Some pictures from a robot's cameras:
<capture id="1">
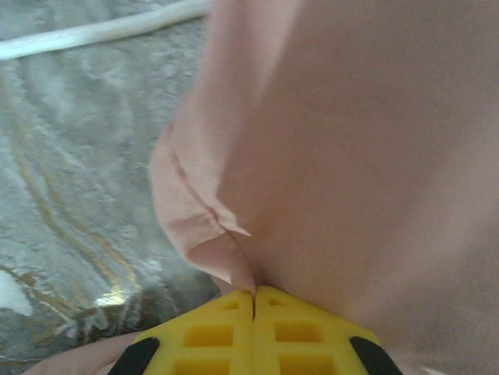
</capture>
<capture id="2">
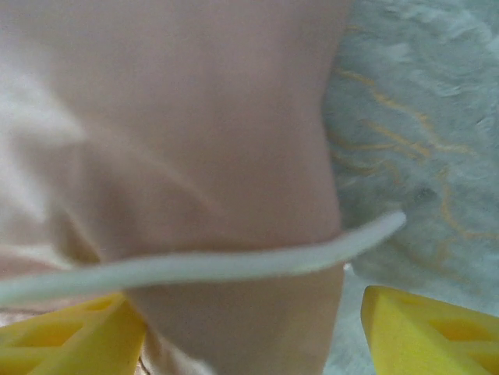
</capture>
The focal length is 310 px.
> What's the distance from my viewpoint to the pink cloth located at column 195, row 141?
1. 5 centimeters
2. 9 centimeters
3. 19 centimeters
2.
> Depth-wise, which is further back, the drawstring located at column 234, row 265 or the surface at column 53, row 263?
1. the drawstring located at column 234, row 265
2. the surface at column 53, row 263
2.
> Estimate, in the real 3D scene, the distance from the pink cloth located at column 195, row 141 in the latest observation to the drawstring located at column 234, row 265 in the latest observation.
4 centimeters
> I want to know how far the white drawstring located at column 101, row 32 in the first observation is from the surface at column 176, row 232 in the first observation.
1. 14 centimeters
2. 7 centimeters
2.
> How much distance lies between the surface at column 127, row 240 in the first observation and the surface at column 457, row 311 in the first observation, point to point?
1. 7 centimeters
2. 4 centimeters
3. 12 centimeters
3.
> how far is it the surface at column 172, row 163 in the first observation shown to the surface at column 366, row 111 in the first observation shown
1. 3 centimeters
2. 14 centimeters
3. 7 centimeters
3.
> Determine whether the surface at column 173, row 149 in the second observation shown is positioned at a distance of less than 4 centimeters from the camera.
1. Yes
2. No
2.
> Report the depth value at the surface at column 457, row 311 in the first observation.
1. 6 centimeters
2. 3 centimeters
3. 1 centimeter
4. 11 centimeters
4.
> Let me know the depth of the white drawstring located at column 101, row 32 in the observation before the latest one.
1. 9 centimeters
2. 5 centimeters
1.
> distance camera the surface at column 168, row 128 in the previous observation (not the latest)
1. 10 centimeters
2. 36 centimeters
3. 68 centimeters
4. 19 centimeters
1.
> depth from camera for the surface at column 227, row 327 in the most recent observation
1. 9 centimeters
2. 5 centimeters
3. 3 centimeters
1.
